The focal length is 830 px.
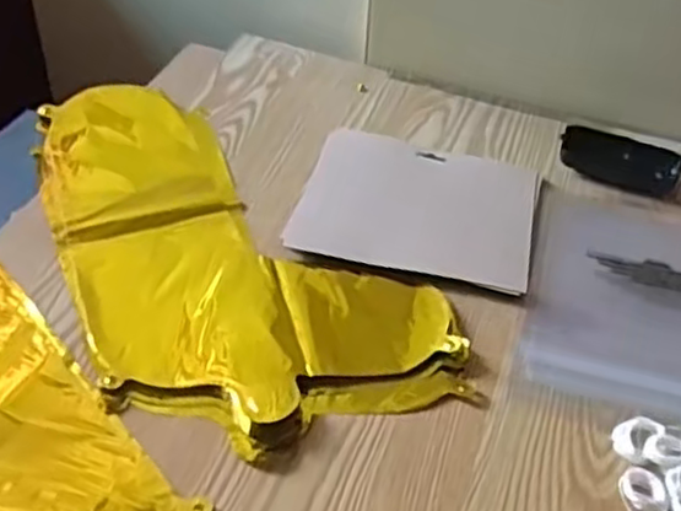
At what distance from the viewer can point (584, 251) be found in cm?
68.9

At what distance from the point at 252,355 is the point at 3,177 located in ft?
1.182

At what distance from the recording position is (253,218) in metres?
0.700

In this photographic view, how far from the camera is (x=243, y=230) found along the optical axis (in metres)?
0.685

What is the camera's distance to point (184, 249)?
2.181 ft

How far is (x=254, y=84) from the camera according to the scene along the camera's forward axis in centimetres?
86.1

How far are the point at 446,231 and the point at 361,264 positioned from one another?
0.266 ft

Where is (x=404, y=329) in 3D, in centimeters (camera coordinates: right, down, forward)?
(4.6, 5.4, 60.4)

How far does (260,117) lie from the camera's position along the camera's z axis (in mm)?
819

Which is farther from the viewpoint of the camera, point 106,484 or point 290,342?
point 290,342

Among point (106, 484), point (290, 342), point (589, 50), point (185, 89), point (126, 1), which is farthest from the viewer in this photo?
point (126, 1)

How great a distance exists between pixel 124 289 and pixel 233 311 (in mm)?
84

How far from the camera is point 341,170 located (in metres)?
0.750

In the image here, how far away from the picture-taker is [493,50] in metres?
0.754

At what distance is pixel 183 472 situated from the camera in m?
0.522

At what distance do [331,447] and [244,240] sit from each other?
20.9 centimetres

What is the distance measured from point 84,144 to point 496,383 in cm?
43.0

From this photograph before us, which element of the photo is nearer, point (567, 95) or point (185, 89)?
point (567, 95)

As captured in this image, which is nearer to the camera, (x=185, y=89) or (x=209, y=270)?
(x=209, y=270)

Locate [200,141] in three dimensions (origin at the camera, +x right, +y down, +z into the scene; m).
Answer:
(-0.130, -0.106, 0.782)

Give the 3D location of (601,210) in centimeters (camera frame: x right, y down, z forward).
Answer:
(23.5, -4.0, 73.8)

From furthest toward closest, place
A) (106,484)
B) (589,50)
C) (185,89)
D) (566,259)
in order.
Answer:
1. (185,89)
2. (589,50)
3. (566,259)
4. (106,484)

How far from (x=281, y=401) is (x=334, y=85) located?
42.0 centimetres
